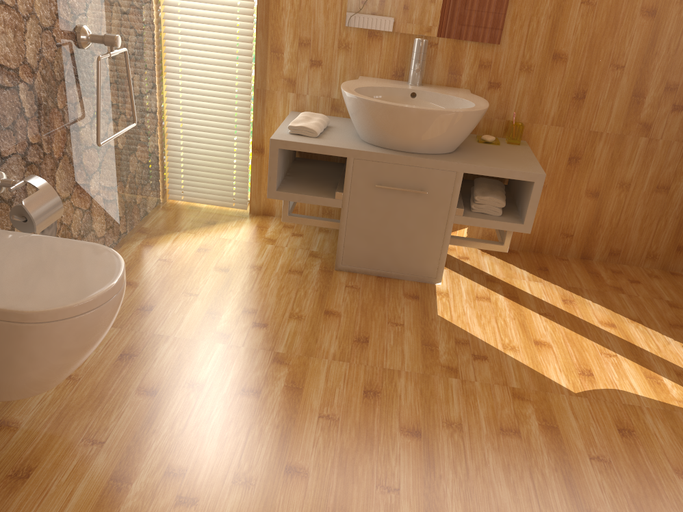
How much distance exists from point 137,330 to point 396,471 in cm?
107

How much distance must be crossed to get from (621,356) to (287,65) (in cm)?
193

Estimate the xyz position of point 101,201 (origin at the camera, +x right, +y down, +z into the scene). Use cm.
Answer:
(-98, -22, 248)

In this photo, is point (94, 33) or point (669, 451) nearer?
point (669, 451)

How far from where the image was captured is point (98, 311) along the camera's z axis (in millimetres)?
1453

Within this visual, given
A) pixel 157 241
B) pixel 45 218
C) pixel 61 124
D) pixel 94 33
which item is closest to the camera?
pixel 45 218

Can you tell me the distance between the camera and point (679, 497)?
1.74 meters

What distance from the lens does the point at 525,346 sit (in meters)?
2.36

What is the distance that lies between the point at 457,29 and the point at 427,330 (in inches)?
53.3

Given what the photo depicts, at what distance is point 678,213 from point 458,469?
1972mm

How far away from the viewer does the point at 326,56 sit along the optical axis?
2.82 metres

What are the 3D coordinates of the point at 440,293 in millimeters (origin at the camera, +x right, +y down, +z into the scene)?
(433, 164, 2661)

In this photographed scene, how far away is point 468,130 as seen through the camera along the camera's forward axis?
8.22ft

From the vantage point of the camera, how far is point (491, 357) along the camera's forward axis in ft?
7.43

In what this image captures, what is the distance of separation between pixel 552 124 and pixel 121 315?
2.08 meters

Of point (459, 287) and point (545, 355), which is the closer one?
point (545, 355)

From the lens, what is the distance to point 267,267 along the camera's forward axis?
8.89ft

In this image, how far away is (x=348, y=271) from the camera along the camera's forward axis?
9.01ft

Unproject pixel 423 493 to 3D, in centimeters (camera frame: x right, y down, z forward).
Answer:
(22, 65, 166)

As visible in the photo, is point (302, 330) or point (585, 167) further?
point (585, 167)

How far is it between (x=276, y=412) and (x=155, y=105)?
5.66ft

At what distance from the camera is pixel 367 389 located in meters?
2.03

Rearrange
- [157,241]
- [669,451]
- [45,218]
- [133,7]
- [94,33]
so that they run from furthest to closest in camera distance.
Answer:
[157,241], [133,7], [94,33], [669,451], [45,218]
